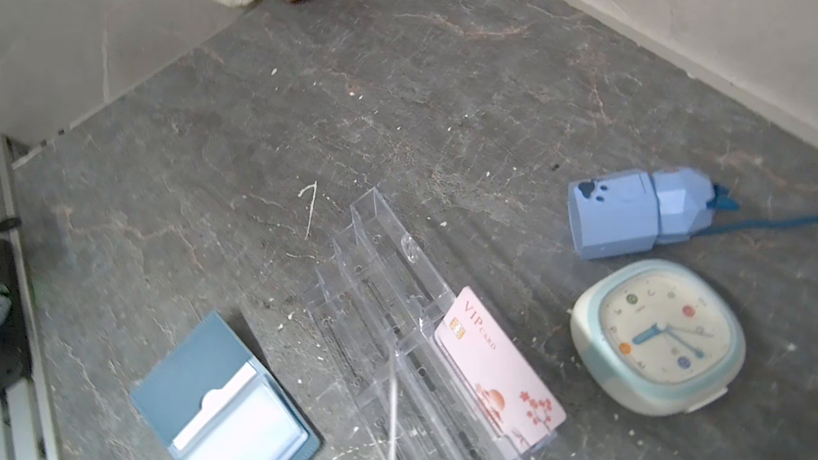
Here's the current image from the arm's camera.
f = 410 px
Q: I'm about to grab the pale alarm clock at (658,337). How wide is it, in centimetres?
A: 10.2 centimetres
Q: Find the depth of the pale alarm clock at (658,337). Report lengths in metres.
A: 0.296 metres
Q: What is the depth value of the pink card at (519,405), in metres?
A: 0.233 metres
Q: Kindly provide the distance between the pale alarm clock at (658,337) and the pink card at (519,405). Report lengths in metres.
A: 0.137 metres
